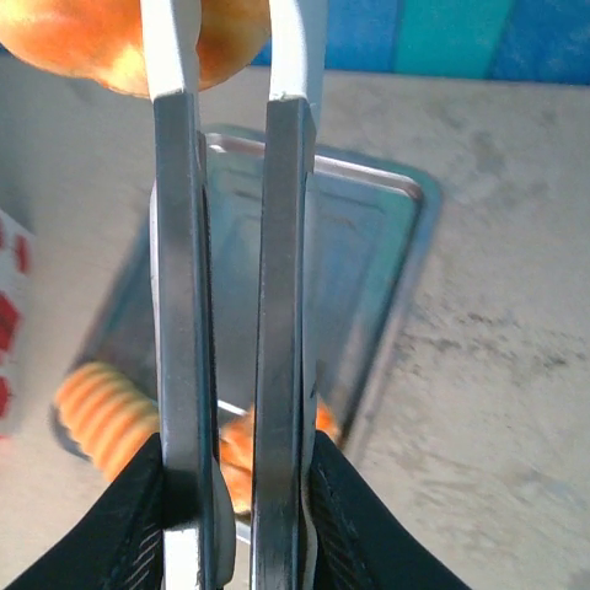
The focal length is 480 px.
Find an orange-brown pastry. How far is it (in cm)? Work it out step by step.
Pixel: (106, 414)
Edges: (77, 443), (130, 384)
Apparent size = √((130 − 77)² + (443 − 384)²) = 79 px
Actual size ≈ 6.2 cm
Depth = focal length × actual size ÷ apparent size = 480 × 6.2 ÷ 79 = 37.7 cm
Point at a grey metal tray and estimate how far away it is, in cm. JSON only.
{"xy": [380, 205], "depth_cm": 45.0}
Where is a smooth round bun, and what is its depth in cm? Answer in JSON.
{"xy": [68, 37], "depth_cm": 11.0}
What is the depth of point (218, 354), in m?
0.43
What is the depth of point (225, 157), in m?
0.50
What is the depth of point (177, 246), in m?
0.08
